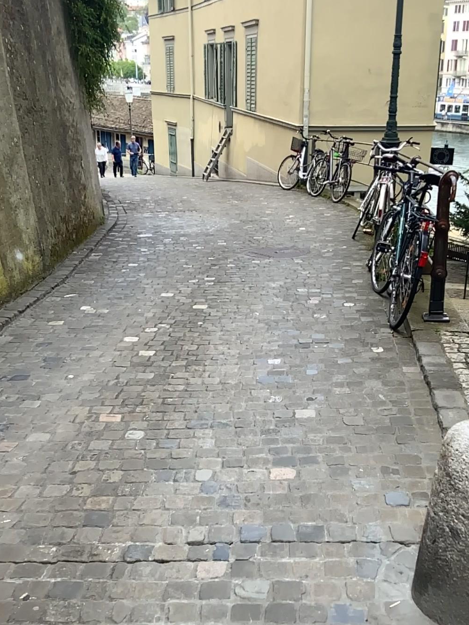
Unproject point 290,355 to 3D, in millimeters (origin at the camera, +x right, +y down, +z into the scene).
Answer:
(332, 255, 4363)

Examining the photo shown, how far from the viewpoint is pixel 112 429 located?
3.44 m

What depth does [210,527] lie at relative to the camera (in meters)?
2.58

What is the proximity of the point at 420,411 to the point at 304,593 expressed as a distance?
58.4 inches

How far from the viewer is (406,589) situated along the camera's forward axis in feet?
7.18

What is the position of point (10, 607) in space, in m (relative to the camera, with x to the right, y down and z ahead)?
(-0.66, 0.87, 2.20)

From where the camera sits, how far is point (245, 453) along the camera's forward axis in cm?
313

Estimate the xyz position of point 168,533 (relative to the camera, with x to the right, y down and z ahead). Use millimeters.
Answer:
(-227, 762, 2549)

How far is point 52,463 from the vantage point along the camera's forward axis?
3106mm

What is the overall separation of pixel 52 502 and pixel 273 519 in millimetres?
834

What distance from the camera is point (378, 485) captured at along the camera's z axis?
9.18ft

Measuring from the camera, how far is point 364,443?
3.17 metres

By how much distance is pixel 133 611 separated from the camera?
216cm

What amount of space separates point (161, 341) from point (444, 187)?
2.04 meters

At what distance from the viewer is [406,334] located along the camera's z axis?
4.61 m
